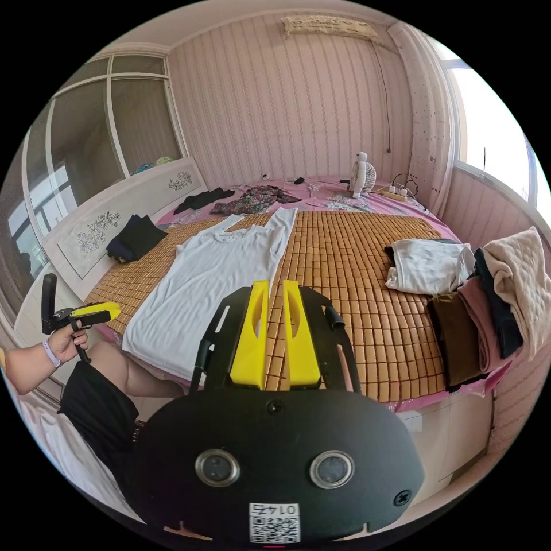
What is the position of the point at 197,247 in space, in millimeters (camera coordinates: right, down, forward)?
(-344, -152, 657)

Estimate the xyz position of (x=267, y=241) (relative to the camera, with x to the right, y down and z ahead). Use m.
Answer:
(-0.030, -0.156, 0.605)

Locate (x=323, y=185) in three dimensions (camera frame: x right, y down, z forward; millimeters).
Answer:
(396, -799, 1159)

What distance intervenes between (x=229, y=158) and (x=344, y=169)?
1271 millimetres

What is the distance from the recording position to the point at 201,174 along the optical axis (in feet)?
5.34

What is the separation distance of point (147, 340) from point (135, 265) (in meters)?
0.61

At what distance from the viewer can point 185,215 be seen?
116.4 cm

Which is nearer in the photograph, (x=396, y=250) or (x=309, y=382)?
(x=309, y=382)

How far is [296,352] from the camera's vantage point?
0.07m

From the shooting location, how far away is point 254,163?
1.51 m

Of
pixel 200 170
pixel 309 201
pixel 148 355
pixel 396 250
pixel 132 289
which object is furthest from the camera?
pixel 200 170

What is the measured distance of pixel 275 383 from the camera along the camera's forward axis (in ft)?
0.86

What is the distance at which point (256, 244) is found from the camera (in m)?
0.61

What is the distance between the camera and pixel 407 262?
361mm

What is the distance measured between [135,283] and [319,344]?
0.83m

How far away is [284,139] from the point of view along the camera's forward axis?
127.8 cm

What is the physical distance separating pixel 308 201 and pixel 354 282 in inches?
27.43

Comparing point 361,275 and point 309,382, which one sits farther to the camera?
point 361,275

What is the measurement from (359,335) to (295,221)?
22.29 inches

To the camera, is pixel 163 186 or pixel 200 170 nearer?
pixel 163 186

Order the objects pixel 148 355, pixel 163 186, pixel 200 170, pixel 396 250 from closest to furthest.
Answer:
pixel 148 355
pixel 396 250
pixel 163 186
pixel 200 170

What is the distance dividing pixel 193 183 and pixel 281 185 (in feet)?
3.54

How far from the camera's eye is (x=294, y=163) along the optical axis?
1438 millimetres
